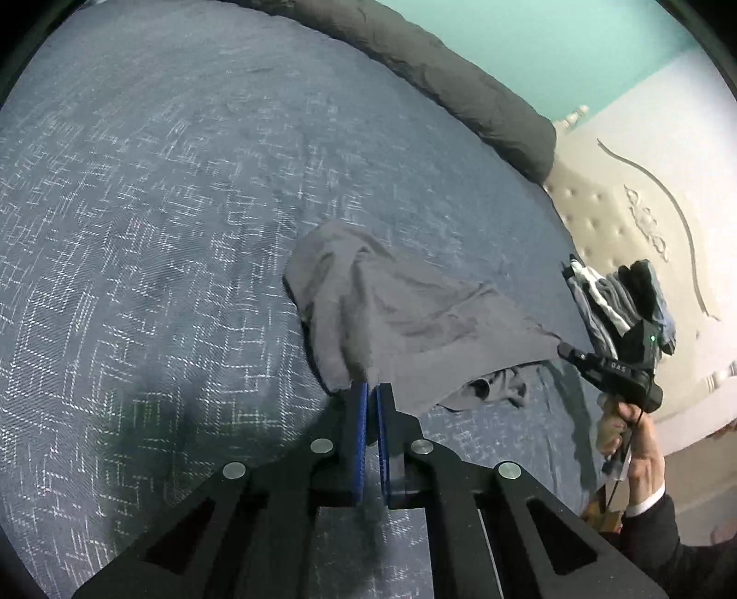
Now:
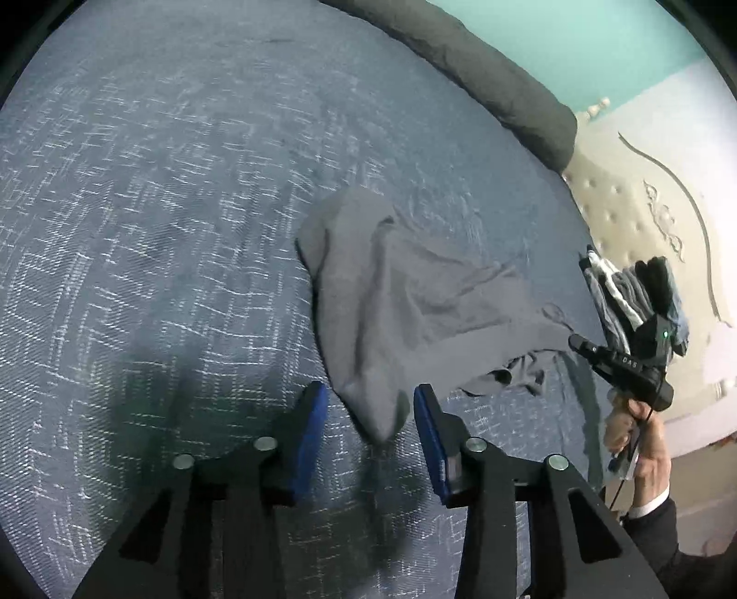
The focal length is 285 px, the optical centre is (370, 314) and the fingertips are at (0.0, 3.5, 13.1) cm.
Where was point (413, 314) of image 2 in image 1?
[396, 337]
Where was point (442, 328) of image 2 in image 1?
[425, 348]
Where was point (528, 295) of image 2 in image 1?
[508, 310]
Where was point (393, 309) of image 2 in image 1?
[377, 333]
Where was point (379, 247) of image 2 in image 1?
[360, 278]
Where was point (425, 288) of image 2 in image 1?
[406, 312]
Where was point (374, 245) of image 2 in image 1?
[355, 277]
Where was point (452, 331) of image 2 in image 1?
[435, 350]
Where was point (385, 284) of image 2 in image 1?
[368, 312]
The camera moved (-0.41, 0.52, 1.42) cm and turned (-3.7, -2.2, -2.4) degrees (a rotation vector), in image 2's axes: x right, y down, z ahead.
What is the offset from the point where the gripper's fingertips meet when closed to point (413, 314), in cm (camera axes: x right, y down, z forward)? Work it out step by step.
In image 1: (396, 337)
Lens distortion: small
Without the rotation = (396, 337) rotated by (3.7, 2.2, 2.4) degrees = (406, 320)
Disparity in x = 406 - 413 = -7 px, too small to triangulate
Depth by eye ≈ 15.5 cm
Right of the camera = (x - centre x) · depth / focal length = (413 - 370) · 15.5 / 285 = 2.3 cm
Down from the camera = (y - centre y) · depth / focal length = (314 - 314) · 15.5 / 285 = 0.0 cm
From the fingertips = (right, down, depth) - fingertips = (2.3, 0.0, 15.5) - (0.0, 3.5, 13.1) = (2.3, -3.5, 2.4) cm
Would closing now pinch that exact spot? no
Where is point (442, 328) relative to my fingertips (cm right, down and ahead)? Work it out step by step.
In image 1: (425, 348)
Lens distortion: too large to triangulate
Depth by eye ≈ 17.1 cm
Right of the camera = (x - centre x) · depth / focal length = (442 - 370) · 17.1 / 285 = 4.3 cm
Down from the camera = (y - centre y) · depth / focal length = (328 - 314) · 17.1 / 285 = 0.8 cm
From the fingertips = (right, down, depth) - fingertips = (4.3, 0.8, 17.1) - (0.0, 3.5, 13.1) = (4.3, -2.7, 4.0) cm
Would closing now pinch that exact spot? no
